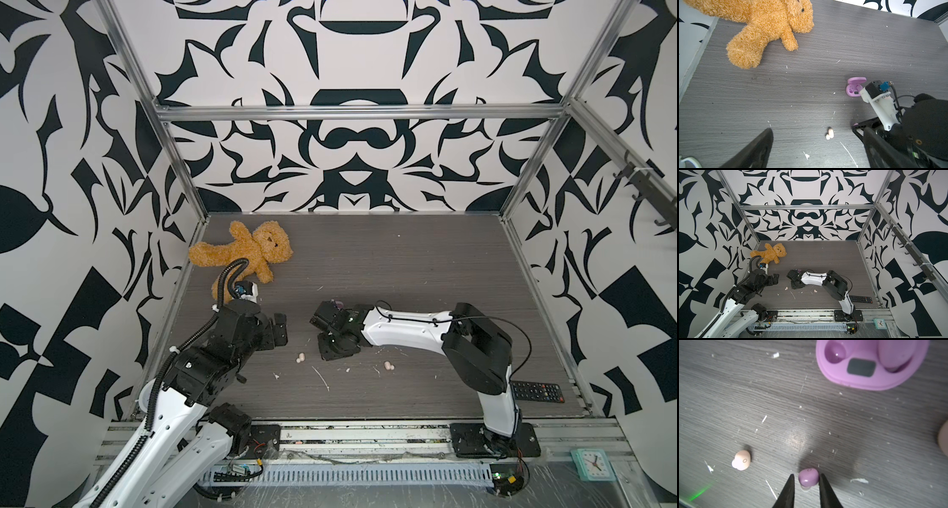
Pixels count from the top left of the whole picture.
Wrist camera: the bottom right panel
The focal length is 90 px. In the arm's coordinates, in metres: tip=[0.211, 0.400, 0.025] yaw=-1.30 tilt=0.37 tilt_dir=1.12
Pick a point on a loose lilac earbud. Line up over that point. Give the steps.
Loose lilac earbud: at (808, 477)
Where the gripper would land: (806, 478)
Error right in the image ≈ 0.003 m
Error up in the image ≈ 0.003 m
Image right, in the arm's axes = (cos(yaw), sin(yaw)) = (cos(-1.30), sin(-1.30)) = (0.267, -0.964)
Image up, in the arm's axes = (-sin(yaw), cos(yaw)) = (0.964, 0.267)
Move = error right × image right + error up × image up = 0.003 × (0.267, -0.964) + 0.003 × (0.964, 0.267) = (0.004, -0.002) m
Goal = tip + move = (0.211, 0.400) + (0.004, -0.002) = (0.215, 0.398) m
Length of the move = √(0.004² + (-0.002)²) = 0.004 m
Lined up already (within 0.02 m)? 0.004 < 0.02, so yes
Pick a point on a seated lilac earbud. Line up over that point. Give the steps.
Seated lilac earbud: at (893, 354)
Where the gripper would land: (806, 478)
Error right in the image ≈ 0.051 m
Error up in the image ≈ 0.093 m
Image right, in the arm's axes = (cos(yaw), sin(yaw)) = (cos(-1.30), sin(-1.30)) = (0.267, -0.964)
Image up, in the arm's axes = (-sin(yaw), cos(yaw)) = (0.964, 0.267)
Move = error right × image right + error up × image up = 0.051 × (0.267, -0.964) + 0.093 × (0.964, 0.267) = (0.103, -0.024) m
Goal = tip + move = (0.211, 0.400) + (0.103, -0.024) = (0.314, 0.376) m
Length of the move = √(0.103² + (-0.024)²) = 0.106 m
Lined up already (within 0.02 m)? 0.106 ≥ 0.02, so no
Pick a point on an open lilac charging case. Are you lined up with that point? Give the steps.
Open lilac charging case: at (882, 382)
Where the gripper would land: (806, 478)
Error right in the image ≈ 0.049 m
Error up in the image ≈ 0.081 m
Image right, in the arm's axes = (cos(yaw), sin(yaw)) = (cos(-1.30), sin(-1.30)) = (0.267, -0.964)
Image up, in the arm's axes = (-sin(yaw), cos(yaw)) = (0.964, 0.267)
Move = error right × image right + error up × image up = 0.049 × (0.267, -0.964) + 0.081 × (0.964, 0.267) = (0.091, -0.026) m
Goal = tip + move = (0.211, 0.400) + (0.091, -0.026) = (0.302, 0.374) m
Length of the move = √(0.091² + (-0.026)²) = 0.095 m
Lined up (within 0.02 m)? 0.095 ≥ 0.02, so no
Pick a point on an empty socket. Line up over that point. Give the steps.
Empty socket: at (835, 352)
Where the gripper would land: (806, 478)
Error right in the image ≈ 0.021 m
Error up in the image ≈ 0.099 m
Image right, in the arm's axes = (cos(yaw), sin(yaw)) = (cos(-1.30), sin(-1.30)) = (0.267, -0.964)
Image up, in the arm's axes = (-sin(yaw), cos(yaw)) = (0.964, 0.267)
Move = error right × image right + error up × image up = 0.021 × (0.267, -0.964) + 0.099 × (0.964, 0.267) = (0.101, 0.006) m
Goal = tip + move = (0.211, 0.400) + (0.101, 0.006) = (0.312, 0.406) m
Length of the move = √(0.101² + 0.006²) = 0.101 m
Lined up already (within 0.02 m)? 0.101 ≥ 0.02, so no
